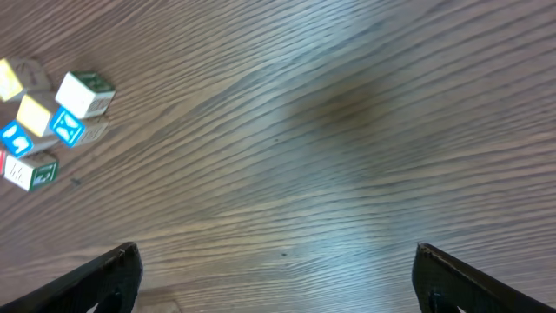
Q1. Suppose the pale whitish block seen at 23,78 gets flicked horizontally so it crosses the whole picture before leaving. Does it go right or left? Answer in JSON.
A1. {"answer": "right"}

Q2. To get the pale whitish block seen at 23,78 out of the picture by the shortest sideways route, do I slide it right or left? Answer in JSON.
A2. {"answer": "left"}

